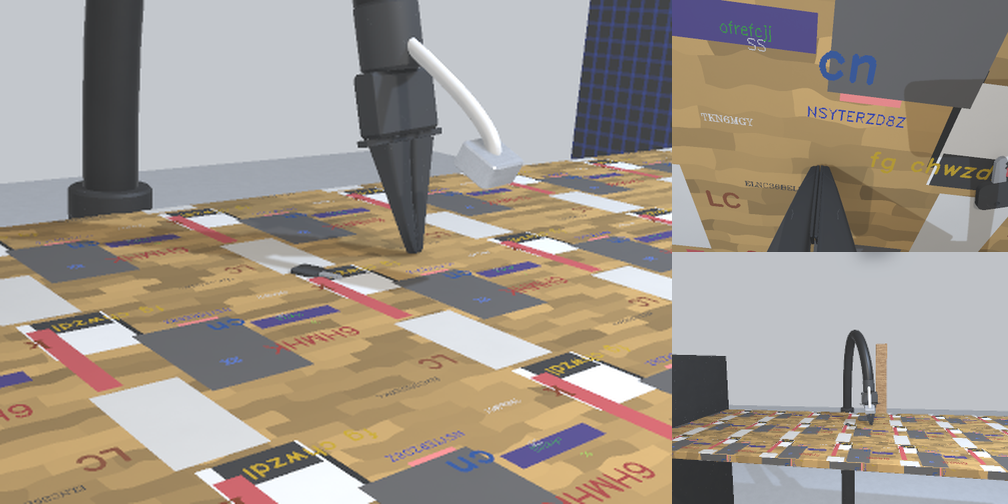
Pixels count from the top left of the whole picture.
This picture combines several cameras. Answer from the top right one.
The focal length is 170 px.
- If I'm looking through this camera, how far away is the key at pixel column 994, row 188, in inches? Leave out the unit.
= 4.6
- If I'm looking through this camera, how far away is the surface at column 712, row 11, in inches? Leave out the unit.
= 3.1
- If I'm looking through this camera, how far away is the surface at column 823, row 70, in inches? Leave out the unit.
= 3.5
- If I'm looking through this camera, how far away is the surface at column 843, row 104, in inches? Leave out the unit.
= 3.8
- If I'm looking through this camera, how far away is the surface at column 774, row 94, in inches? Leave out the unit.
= 3.7
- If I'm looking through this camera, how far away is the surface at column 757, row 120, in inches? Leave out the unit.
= 4.0
